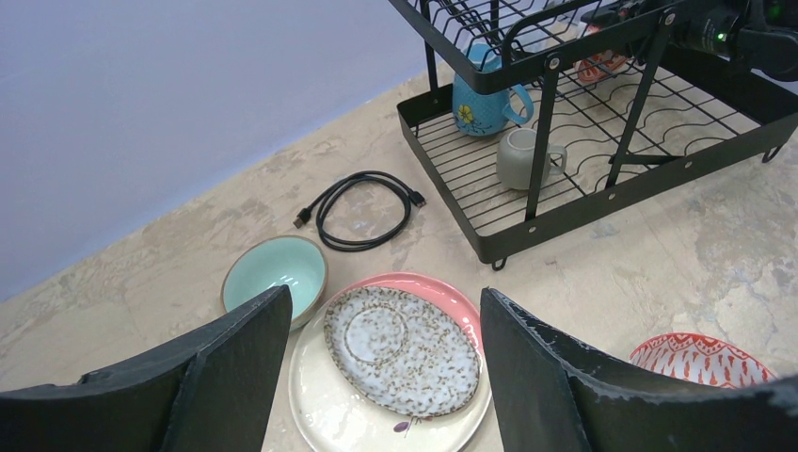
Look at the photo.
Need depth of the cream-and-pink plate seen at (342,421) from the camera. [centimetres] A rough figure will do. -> About 38 cm.
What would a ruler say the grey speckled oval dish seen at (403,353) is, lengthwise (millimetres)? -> Somewhere around 172 mm.
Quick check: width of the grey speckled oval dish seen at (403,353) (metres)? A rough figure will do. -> It measures about 0.11 m.
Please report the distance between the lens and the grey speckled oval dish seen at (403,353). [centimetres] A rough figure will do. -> Close to 41 cm.
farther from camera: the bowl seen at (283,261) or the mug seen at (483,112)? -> The more distant is the mug.
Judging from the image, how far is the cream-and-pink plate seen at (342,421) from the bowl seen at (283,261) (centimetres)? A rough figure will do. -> My estimate is 19 cm.
